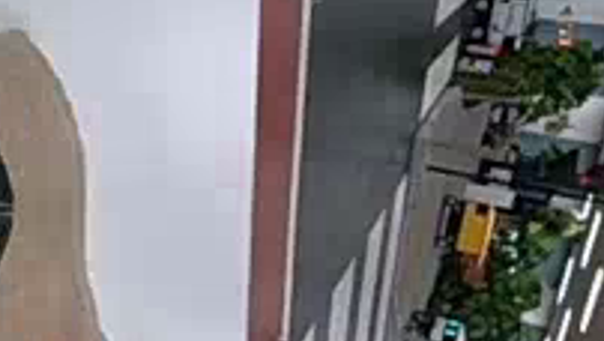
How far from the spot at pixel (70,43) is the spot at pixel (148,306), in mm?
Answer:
202 mm.
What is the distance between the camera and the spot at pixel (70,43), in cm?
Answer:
31.2 cm.
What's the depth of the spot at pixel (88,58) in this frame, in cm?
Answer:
32.7 cm.
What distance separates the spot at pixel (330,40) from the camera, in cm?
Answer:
362.8 cm.
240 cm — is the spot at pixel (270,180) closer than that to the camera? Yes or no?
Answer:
No.
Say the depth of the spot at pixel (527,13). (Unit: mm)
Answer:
9618 mm.
